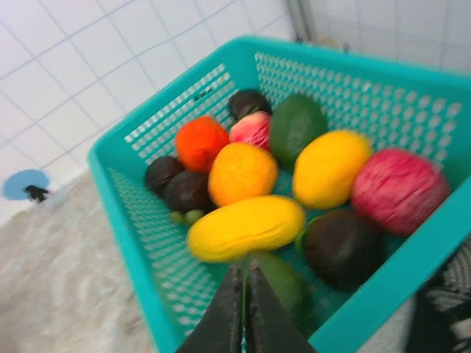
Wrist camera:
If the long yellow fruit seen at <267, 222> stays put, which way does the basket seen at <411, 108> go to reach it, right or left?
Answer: left
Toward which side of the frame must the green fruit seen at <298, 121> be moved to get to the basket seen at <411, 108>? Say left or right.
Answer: right
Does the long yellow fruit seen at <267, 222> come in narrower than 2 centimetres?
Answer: no
